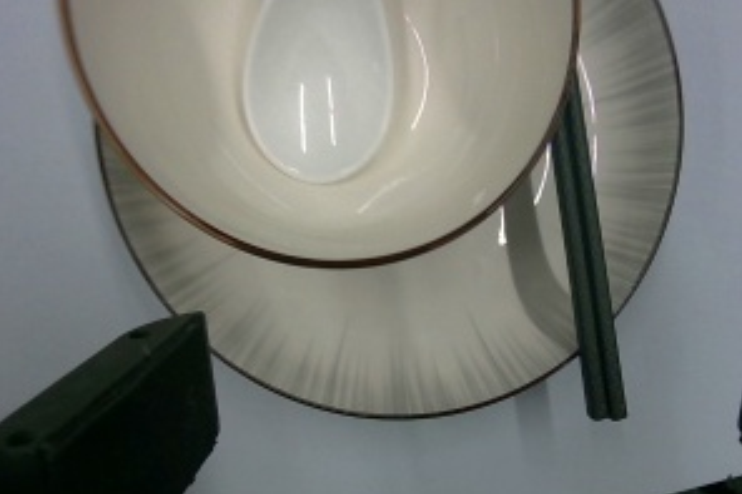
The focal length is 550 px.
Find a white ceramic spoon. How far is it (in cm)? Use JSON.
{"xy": [319, 78], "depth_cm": 15.9}
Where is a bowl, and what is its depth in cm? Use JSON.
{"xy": [480, 58], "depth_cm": 16.0}
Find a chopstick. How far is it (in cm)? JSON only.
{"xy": [585, 247], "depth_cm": 17.7}
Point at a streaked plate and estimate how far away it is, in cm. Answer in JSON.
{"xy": [422, 337], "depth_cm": 19.9}
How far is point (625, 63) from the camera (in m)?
0.179
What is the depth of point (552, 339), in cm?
19.4
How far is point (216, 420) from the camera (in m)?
0.093
